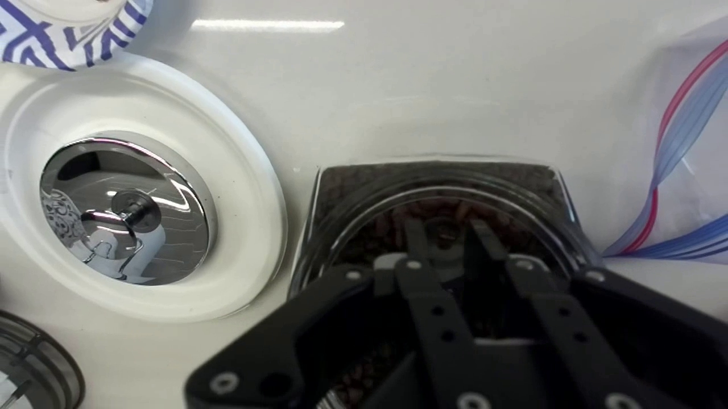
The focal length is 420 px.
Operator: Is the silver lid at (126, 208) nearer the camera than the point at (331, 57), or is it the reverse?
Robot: The point at (331, 57)
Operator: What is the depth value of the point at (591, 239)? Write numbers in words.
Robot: Thirty-one centimetres
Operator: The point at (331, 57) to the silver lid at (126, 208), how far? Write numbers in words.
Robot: Nineteen centimetres
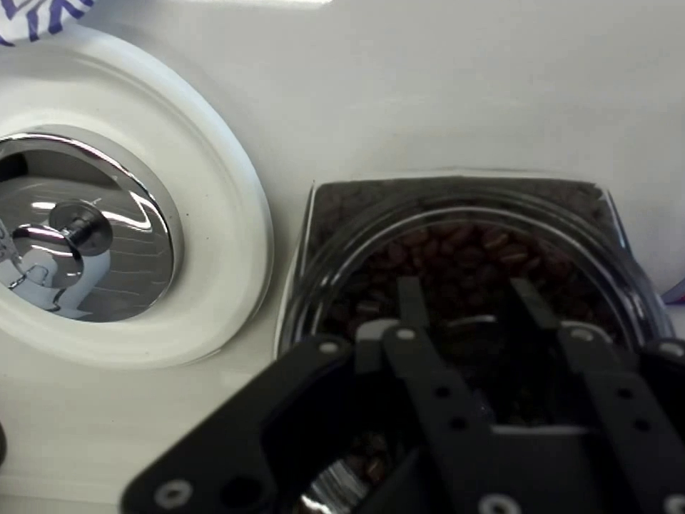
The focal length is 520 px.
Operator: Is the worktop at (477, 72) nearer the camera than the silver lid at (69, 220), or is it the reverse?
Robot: The worktop
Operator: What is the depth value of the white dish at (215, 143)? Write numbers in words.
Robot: Twenty-eight centimetres
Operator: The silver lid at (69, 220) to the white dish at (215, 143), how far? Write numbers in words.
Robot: Eleven centimetres
